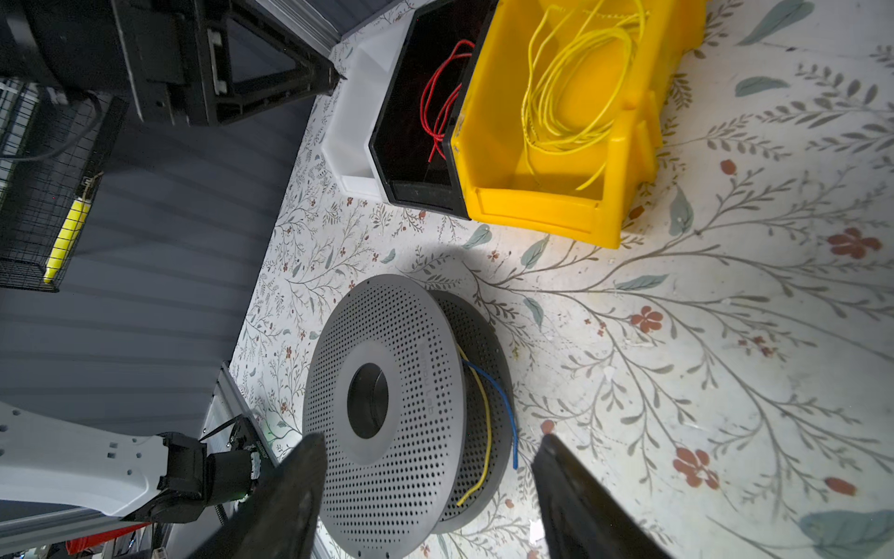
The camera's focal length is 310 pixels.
Query: which is farther from the gripper fingertips, the glossy yellow bin located at (541, 202) or the grey spool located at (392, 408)?
Result: The glossy yellow bin
Query: Is the black bin located at (420, 185) misaligned with the gripper's pointing axis by more than 0.9 centimetres? Write 1 for yes and 0 for no.
Result: 1
